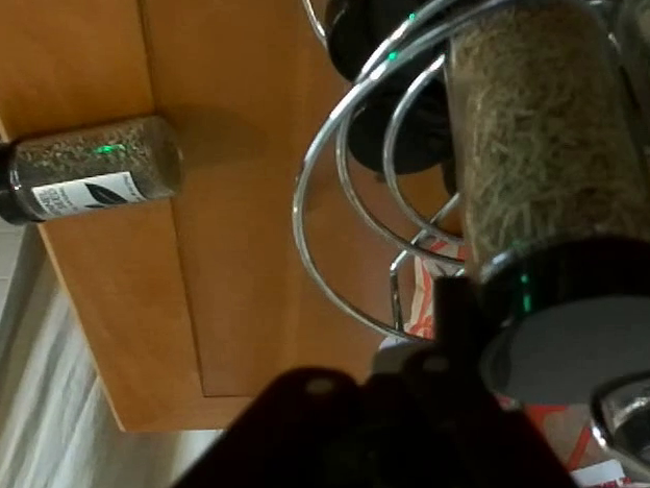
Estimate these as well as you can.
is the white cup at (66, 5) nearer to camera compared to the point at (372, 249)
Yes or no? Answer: Not in view.
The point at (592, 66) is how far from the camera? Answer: 17.3 cm.
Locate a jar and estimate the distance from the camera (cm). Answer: (550, 137), 15.8 cm
